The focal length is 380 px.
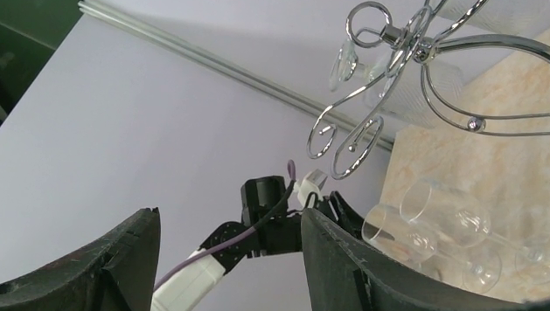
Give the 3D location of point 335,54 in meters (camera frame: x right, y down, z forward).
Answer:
(0.137, -0.234, 0.902)

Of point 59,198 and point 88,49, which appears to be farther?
point 88,49

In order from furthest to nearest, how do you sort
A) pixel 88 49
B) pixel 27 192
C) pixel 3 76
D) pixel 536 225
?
pixel 3 76
pixel 88 49
pixel 27 192
pixel 536 225

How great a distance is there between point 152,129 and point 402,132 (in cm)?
65.5

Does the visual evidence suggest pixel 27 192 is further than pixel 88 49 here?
No

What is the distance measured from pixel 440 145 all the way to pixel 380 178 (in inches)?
10.66

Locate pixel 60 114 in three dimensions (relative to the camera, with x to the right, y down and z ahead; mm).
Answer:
(-527, -100, 881)

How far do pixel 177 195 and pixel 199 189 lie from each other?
0.056m

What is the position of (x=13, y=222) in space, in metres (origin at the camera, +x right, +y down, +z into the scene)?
(-0.575, 0.147, 0.770)

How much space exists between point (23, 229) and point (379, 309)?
2.992 ft

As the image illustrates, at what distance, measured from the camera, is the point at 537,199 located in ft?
1.778

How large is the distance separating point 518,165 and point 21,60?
2027 millimetres

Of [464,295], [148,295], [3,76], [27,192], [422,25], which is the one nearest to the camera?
[464,295]

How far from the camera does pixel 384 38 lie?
29.5 centimetres

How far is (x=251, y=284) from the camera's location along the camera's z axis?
88.1cm

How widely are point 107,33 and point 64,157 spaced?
0.367 meters

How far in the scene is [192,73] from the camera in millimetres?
1025

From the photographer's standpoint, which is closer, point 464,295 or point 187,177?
point 464,295

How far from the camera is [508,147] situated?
64.3 centimetres

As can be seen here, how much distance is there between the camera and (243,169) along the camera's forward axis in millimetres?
975

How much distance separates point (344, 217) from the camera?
599 mm

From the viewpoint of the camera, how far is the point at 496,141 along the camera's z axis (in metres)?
0.676

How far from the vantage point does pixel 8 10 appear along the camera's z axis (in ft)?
4.616
